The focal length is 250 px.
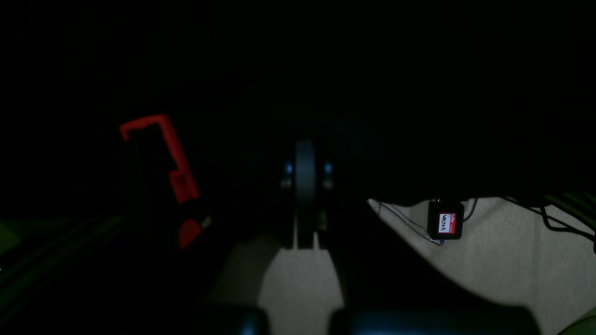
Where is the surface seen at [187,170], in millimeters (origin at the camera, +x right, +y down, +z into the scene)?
(-72, 0, 159)

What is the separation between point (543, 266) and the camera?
2.897 ft

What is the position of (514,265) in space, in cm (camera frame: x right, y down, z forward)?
(76.2, 34.4, 89.9)

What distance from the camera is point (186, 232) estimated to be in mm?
144

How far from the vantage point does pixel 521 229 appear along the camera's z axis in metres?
0.853

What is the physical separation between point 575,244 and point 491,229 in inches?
10.78

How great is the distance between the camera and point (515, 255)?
88.6 cm

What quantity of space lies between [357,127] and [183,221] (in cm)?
11.4

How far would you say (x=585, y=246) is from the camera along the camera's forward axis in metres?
0.838

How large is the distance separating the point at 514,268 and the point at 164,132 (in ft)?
3.921

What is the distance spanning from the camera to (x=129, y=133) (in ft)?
0.490

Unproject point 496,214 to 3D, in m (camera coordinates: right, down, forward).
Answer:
(0.660, 0.151, 0.854)

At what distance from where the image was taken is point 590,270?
86.0 centimetres

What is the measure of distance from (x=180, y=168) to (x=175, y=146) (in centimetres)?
1.4

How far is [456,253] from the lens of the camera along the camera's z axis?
0.929 m

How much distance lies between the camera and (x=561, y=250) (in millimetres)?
855

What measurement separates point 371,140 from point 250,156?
0.073 meters

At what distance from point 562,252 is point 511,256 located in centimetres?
16.0
